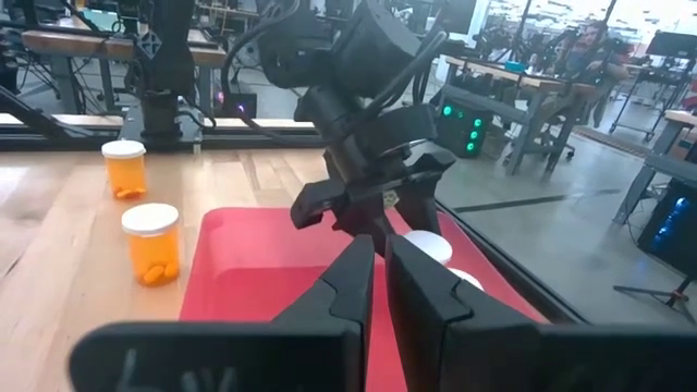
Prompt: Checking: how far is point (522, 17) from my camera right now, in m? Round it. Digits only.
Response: 3.65

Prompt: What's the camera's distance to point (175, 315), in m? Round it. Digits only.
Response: 0.30

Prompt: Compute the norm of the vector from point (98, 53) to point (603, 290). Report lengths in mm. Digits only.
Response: 2691

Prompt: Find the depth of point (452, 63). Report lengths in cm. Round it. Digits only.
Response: 381

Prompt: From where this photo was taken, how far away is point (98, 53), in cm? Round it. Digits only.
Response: 138

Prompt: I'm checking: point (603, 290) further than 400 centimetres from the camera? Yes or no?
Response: no

